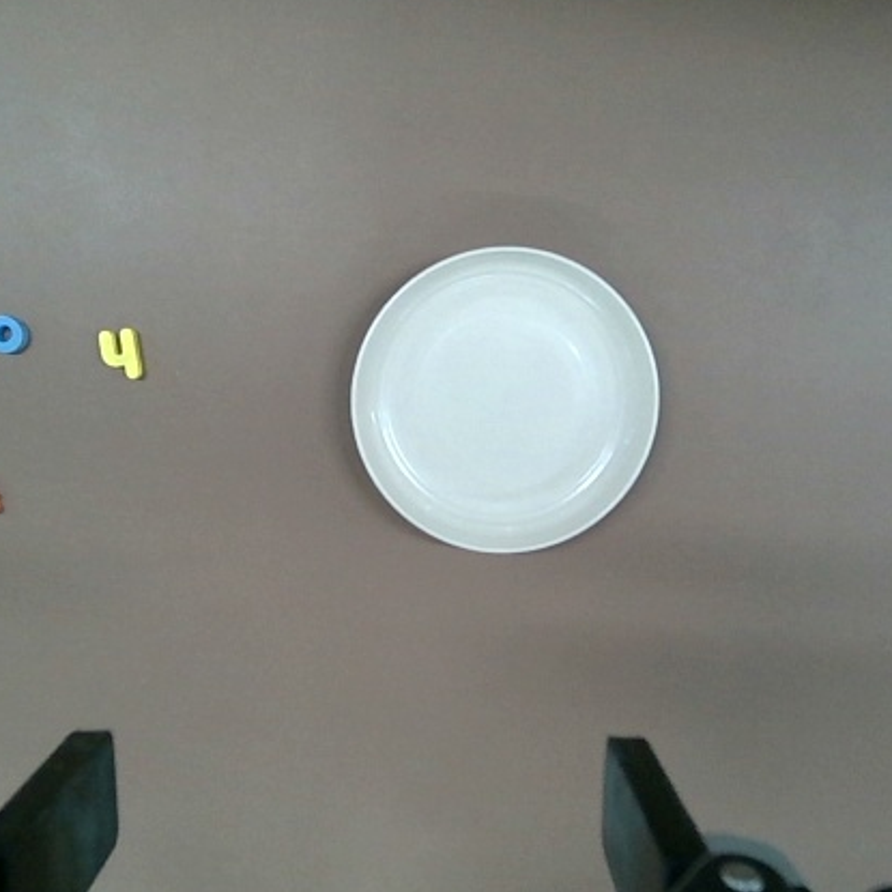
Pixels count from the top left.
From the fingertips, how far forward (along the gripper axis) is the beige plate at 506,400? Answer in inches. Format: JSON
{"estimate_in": 16}
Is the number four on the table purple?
No, the number four is yellow.
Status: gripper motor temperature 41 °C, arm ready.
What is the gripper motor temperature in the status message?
The gripper motor temperature is 41 °C.
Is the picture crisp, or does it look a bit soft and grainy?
It looks a bit soft and grainy.
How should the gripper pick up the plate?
Gently, by its rim.
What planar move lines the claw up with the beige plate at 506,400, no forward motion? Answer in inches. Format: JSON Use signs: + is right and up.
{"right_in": 3, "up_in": 2}
